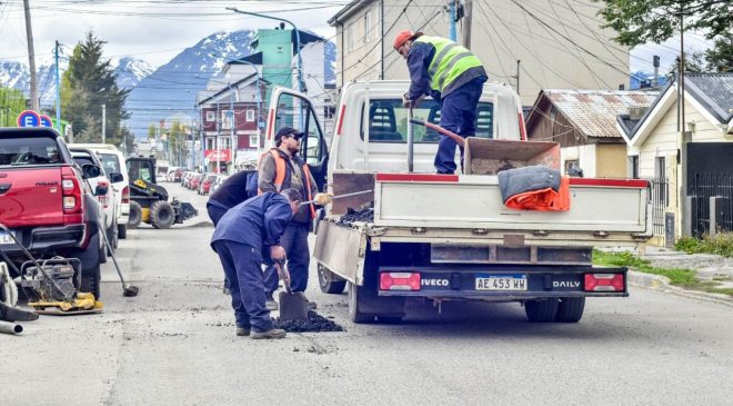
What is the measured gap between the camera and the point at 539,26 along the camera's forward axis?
54531 millimetres

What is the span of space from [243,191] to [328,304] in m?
1.60

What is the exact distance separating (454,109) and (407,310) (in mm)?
2372

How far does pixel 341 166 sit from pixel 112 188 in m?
11.0

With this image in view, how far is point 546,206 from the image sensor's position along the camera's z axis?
32.4 feet

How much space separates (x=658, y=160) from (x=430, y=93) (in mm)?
19484

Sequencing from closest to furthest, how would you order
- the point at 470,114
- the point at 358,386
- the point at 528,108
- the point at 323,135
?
the point at 358,386, the point at 470,114, the point at 323,135, the point at 528,108

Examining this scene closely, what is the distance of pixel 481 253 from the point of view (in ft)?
33.3

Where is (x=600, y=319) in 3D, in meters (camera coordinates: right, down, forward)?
(2.43, 1.21, 12.17)

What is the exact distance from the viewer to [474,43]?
2110 inches

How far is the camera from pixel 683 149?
2398 centimetres

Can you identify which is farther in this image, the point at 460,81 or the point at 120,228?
the point at 120,228

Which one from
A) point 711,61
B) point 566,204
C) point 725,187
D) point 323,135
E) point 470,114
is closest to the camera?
point 566,204

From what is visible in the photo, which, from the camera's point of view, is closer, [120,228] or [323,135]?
[323,135]

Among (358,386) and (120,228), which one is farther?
(120,228)

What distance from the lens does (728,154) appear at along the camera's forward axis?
24.3 meters

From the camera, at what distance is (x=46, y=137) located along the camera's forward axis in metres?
13.5

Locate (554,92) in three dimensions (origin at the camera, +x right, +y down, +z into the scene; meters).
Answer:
(6.38, -3.73, 39.75)

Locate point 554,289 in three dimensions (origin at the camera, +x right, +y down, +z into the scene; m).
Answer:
(1.67, 0.77, 10.37)

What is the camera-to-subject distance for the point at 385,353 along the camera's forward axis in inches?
375

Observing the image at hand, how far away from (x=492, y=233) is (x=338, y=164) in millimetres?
3396

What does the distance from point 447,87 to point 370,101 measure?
1467mm

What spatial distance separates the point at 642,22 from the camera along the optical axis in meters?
19.7
